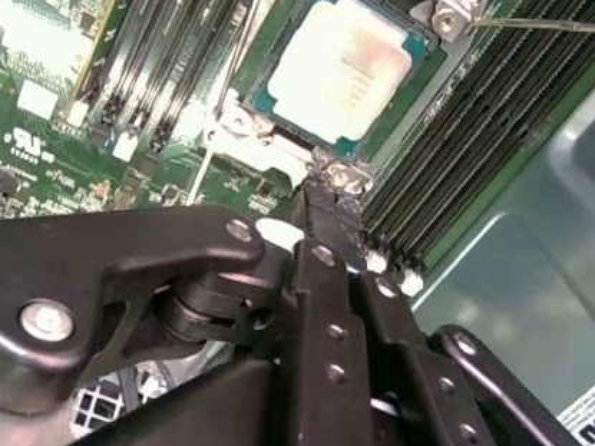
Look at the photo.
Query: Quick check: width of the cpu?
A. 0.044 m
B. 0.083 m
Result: A
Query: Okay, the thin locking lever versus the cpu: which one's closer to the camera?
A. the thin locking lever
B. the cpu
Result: A
